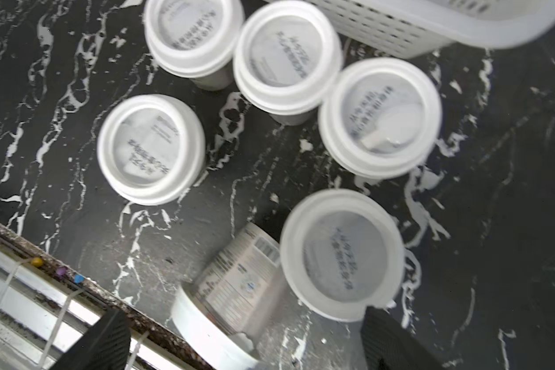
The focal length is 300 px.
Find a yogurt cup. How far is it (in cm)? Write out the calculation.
Pixel: (192, 7)
Edges: (143, 18), (238, 35)
Span in the image = sqrt((238 - 143)^2 + (35 - 18)^2) = 97 px
Real span ≈ 6.7 cm
Distance = focal length * real span / span in the image = 300 * 6.7 / 97 = 20.7 cm
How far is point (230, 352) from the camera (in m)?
0.181
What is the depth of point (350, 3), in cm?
20.2
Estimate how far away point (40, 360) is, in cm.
26.0
